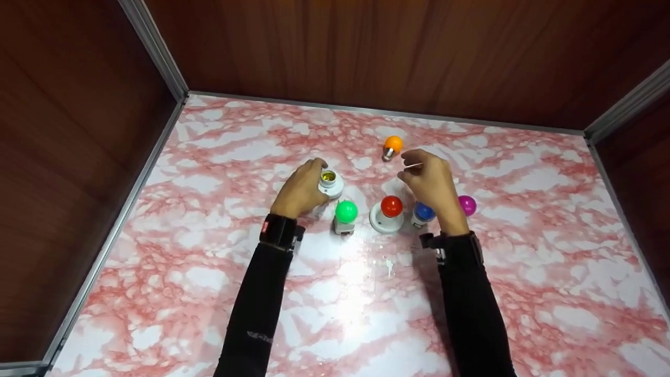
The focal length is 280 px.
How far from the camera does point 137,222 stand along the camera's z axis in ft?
1.930

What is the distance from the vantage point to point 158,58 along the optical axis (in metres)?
0.698

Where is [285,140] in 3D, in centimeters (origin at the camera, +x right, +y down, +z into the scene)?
(-11.3, -12.9, 71.1)

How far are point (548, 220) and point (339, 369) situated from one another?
56.1 cm

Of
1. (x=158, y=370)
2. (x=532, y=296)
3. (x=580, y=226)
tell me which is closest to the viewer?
(x=158, y=370)

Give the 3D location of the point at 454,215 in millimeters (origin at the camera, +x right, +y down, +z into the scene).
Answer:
(203, 41, 449)

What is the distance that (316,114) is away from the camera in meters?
0.760

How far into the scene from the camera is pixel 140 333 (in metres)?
0.488

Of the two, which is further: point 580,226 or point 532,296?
point 580,226

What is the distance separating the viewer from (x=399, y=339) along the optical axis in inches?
19.57

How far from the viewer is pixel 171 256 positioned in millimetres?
557

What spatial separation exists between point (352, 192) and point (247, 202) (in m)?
0.241

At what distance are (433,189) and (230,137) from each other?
51.3 cm

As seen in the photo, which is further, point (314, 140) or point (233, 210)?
point (314, 140)

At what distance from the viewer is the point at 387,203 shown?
557 millimetres

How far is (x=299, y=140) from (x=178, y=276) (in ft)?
1.333

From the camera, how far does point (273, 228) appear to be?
1.553 feet

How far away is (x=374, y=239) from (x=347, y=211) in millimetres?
103

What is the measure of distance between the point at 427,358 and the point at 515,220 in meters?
0.363

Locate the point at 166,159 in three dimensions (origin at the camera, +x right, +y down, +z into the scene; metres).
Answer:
(-0.398, -0.077, 0.669)

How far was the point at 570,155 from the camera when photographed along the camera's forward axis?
0.723m

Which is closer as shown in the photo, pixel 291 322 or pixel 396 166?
pixel 291 322

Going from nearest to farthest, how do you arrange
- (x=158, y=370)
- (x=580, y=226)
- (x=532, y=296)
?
(x=158, y=370)
(x=532, y=296)
(x=580, y=226)
